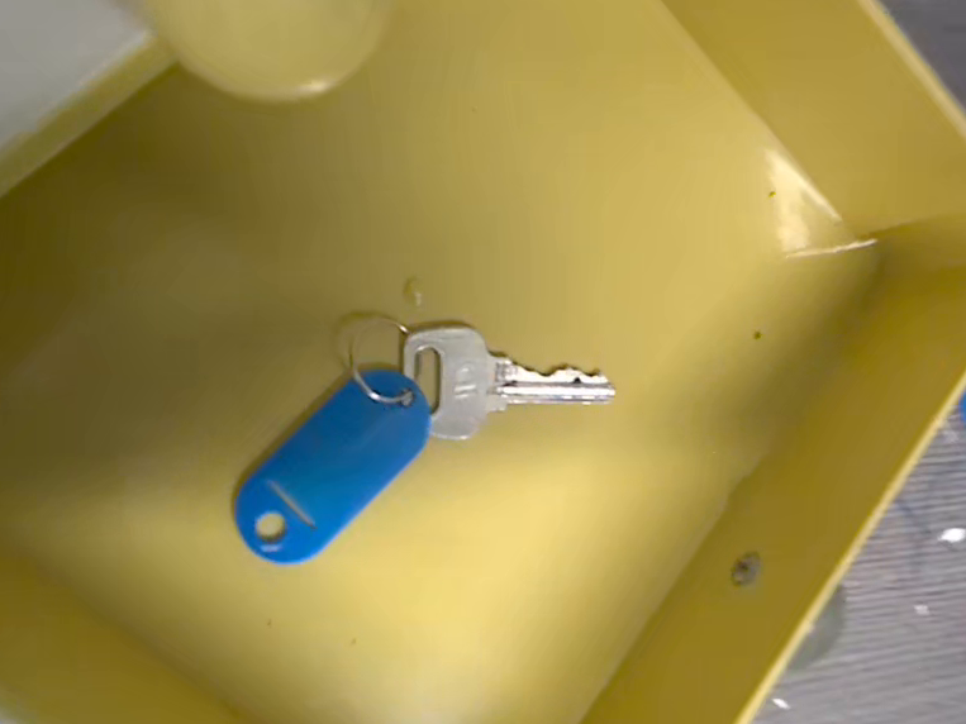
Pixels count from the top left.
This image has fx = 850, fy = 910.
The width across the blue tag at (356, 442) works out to 2.2 centimetres.
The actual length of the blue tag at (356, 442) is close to 4.9 centimetres.
